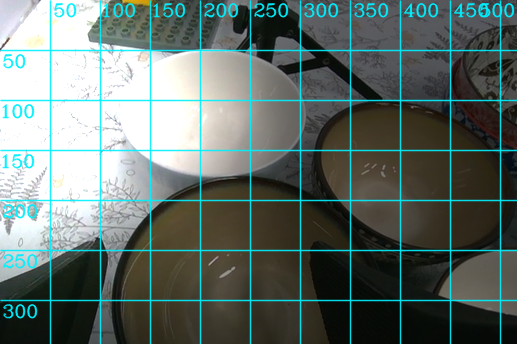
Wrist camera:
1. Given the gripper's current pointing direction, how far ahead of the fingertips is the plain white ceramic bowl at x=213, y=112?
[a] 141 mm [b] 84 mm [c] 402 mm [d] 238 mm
a
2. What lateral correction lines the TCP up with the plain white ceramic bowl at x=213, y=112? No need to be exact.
right 4 mm
